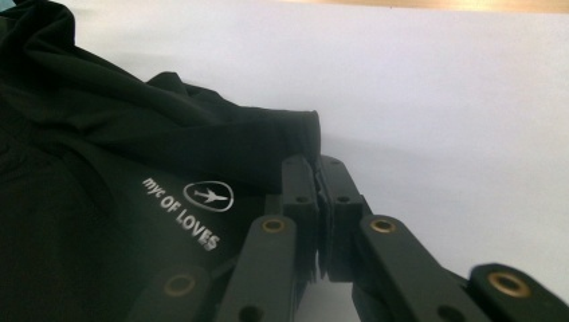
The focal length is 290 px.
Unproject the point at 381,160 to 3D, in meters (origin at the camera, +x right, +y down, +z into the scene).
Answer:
(0.059, -0.001, 0.175)

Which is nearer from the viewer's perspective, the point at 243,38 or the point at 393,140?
the point at 393,140

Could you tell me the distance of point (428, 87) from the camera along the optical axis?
208 mm

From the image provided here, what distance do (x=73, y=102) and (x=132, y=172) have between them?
3.29 inches

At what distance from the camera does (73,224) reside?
14.8cm

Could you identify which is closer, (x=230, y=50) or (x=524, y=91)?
(x=524, y=91)

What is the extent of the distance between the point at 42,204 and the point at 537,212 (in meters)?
0.26

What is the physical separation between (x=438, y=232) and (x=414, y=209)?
16 millimetres

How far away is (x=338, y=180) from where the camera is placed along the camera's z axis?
0.297 ft

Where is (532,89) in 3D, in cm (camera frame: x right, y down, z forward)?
(16.6, -4.8, 19.2)

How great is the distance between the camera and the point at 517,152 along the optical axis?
0.16 m

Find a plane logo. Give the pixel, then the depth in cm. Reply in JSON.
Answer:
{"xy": [208, 195], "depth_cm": 14.5}

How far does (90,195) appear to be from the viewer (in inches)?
6.49

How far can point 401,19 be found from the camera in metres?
0.27

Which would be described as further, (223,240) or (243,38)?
(243,38)

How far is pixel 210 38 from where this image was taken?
0.31 meters

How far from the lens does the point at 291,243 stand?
65mm

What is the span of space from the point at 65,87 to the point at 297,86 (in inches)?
6.65
